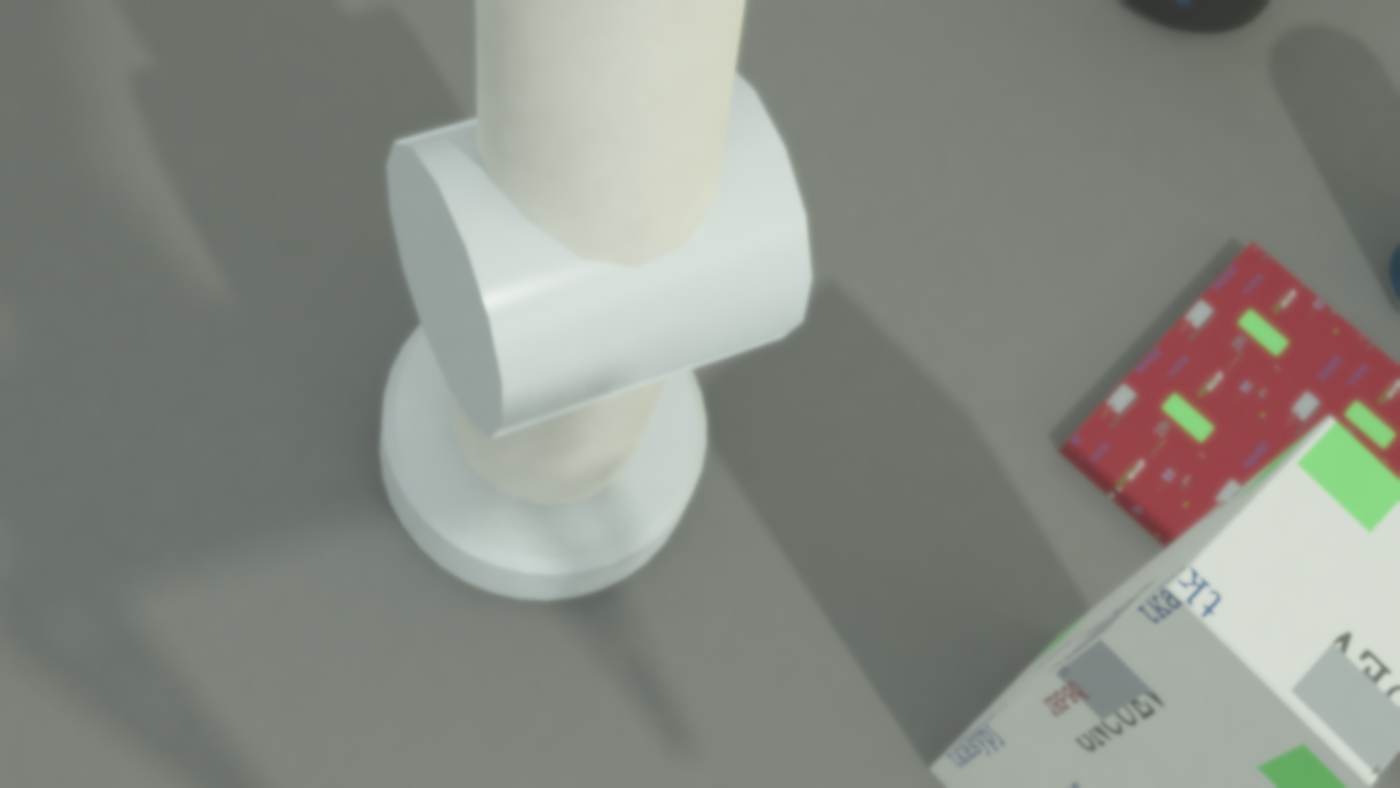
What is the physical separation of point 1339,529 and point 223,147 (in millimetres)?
421

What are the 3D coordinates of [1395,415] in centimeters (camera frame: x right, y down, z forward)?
(27.2, 0.8, 71.6)

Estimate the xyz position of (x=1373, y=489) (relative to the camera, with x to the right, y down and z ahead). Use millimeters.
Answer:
(175, 25, 475)

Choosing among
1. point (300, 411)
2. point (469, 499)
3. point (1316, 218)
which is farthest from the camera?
point (1316, 218)

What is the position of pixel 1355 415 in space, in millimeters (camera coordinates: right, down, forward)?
(255, 8, 712)

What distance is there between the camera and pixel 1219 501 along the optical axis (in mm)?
685

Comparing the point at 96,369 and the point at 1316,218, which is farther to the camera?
the point at 1316,218

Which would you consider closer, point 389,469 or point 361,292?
point 389,469

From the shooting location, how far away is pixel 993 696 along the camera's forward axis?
2.124 feet

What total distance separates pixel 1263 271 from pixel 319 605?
0.39 meters

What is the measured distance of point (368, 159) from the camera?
2.264 ft

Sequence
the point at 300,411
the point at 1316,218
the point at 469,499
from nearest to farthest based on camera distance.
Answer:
the point at 469,499
the point at 300,411
the point at 1316,218

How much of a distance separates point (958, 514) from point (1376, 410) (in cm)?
17.8

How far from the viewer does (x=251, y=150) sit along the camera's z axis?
682 mm

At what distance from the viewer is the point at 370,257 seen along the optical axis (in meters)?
0.67

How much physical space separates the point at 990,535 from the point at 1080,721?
0.15 m

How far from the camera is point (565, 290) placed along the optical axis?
46.8cm

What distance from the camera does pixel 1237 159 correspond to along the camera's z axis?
766mm

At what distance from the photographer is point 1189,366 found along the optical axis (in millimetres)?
707

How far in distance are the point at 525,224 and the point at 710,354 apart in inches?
2.83

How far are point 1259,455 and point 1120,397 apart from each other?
5.7 cm

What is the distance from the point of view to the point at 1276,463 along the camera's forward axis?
495mm
